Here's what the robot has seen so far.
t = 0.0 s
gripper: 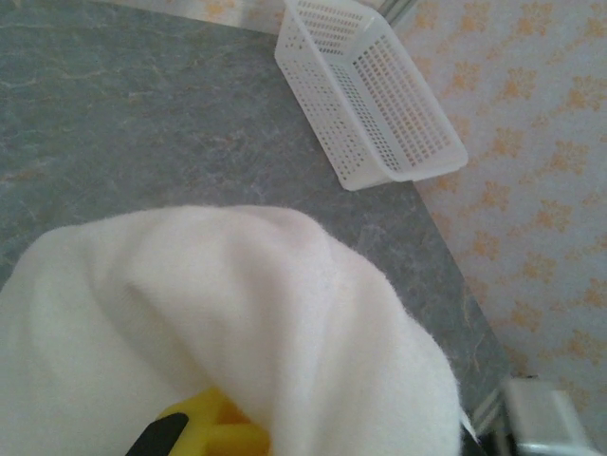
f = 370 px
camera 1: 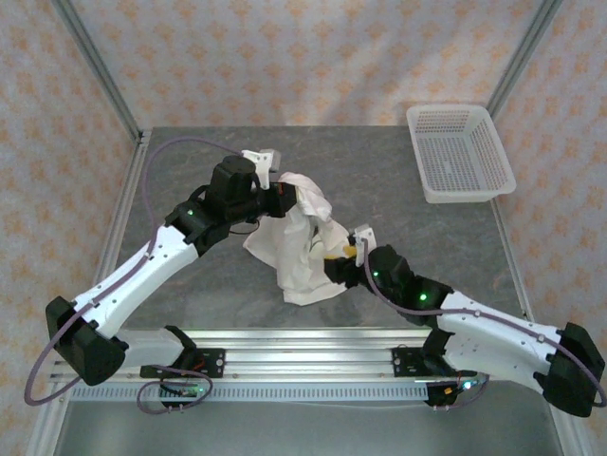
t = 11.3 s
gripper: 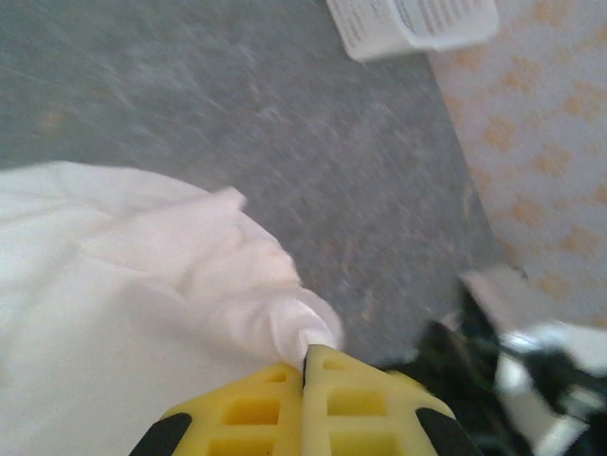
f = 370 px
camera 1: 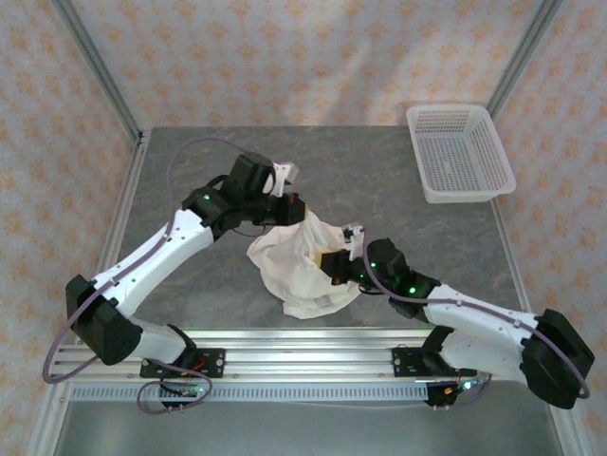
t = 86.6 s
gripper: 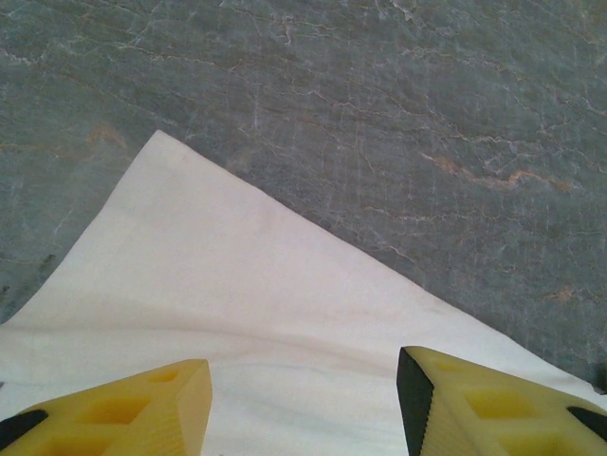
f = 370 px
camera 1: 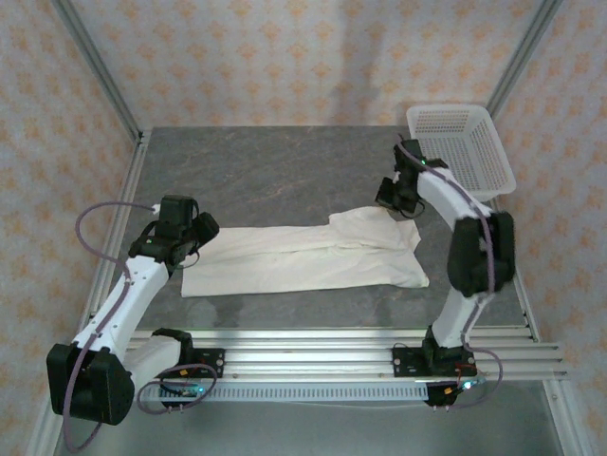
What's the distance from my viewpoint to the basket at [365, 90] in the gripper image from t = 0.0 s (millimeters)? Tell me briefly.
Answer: Roughly 740 millimetres from the viewpoint.
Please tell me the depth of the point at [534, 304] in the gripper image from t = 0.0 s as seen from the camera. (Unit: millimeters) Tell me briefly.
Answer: 647 millimetres from the camera.
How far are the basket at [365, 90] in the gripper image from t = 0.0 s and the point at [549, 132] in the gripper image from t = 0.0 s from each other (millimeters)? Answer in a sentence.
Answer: They're about 330 millimetres apart.
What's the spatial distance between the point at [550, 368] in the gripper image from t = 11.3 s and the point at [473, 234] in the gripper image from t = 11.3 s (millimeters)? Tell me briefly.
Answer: Around 501 millimetres, point to point.
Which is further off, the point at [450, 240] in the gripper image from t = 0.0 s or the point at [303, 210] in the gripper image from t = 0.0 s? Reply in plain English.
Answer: The point at [450, 240] in the gripper image from t = 0.0 s, by depth.
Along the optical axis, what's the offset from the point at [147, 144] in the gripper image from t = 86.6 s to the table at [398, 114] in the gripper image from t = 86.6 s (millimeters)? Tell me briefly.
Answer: Around 70 millimetres deeper.
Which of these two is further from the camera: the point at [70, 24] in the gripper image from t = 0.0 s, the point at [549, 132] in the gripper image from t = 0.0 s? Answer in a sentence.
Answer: It's the point at [549, 132] in the gripper image from t = 0.0 s.
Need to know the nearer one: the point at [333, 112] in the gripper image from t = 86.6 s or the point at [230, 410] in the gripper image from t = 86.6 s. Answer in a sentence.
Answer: The nearer one is the point at [230, 410] in the gripper image from t = 86.6 s.
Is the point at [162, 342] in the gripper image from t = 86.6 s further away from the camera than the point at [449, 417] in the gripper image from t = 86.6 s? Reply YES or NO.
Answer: YES
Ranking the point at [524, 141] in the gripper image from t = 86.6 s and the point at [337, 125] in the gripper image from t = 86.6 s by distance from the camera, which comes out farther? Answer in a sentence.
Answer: The point at [524, 141] in the gripper image from t = 86.6 s, it's more distant.
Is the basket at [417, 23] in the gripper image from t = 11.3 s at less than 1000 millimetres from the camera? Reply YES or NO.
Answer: YES
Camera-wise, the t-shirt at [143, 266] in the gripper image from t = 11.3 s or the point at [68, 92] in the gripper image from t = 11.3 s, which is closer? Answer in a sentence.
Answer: It looks like the t-shirt at [143, 266] in the gripper image from t = 11.3 s is nearer.
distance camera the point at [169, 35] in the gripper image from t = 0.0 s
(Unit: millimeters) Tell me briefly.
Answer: About 525 millimetres.
